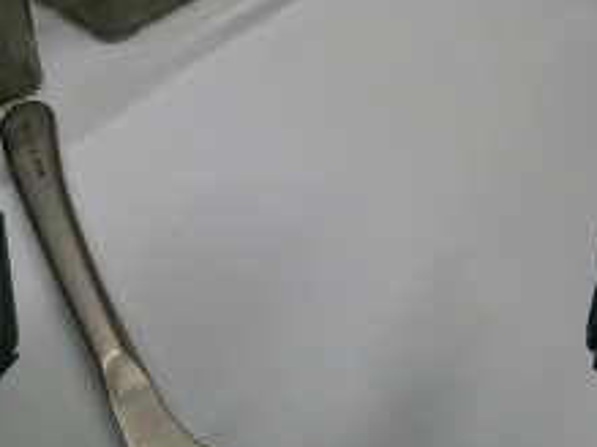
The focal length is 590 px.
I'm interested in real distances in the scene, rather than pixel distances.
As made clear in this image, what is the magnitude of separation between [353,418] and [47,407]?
7.2 centimetres

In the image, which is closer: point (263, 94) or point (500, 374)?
point (500, 374)

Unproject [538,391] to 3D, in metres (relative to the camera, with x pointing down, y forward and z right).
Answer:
(0.042, 0.156, 0.060)

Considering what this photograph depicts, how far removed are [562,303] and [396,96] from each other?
0.317 ft

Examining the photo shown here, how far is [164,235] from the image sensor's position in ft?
0.56

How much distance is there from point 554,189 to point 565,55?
87 millimetres

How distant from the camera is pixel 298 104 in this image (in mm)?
218

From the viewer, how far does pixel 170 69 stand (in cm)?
22.3

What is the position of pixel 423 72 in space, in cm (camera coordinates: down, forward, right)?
(-6.2, 24.1, 5.0)

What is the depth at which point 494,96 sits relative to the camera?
0.24m

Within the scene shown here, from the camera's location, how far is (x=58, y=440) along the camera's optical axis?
131 mm

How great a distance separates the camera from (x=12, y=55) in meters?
0.19

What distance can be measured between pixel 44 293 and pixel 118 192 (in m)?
0.04

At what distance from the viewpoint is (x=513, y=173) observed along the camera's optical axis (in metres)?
0.21

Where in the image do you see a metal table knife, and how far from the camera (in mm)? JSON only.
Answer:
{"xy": [83, 263], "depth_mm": 159}

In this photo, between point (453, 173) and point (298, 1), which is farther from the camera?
point (298, 1)

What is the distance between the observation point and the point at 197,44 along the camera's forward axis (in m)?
0.24
